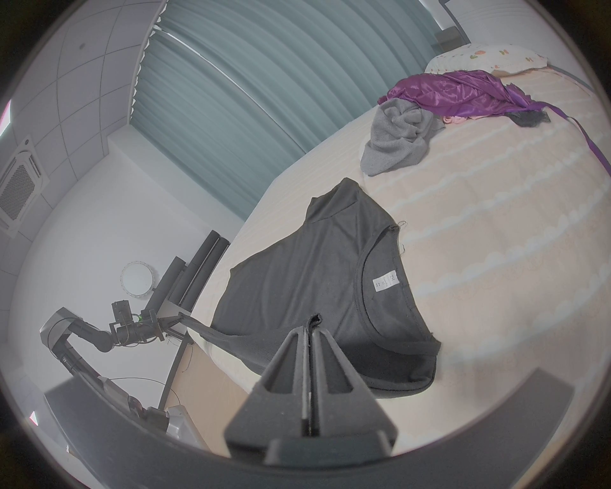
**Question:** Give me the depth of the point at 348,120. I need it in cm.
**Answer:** Approximately 122.3 centimeters.

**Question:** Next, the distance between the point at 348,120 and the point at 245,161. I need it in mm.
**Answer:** 1286 millimeters or so.

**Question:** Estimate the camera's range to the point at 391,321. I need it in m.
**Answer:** Roughly 0.158 meters from the viewpoint.

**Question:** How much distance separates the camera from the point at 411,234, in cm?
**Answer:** The camera is 20.5 centimeters from the point at 411,234.

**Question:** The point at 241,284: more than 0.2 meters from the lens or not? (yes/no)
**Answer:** yes

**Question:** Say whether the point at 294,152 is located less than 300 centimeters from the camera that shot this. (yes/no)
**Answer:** yes

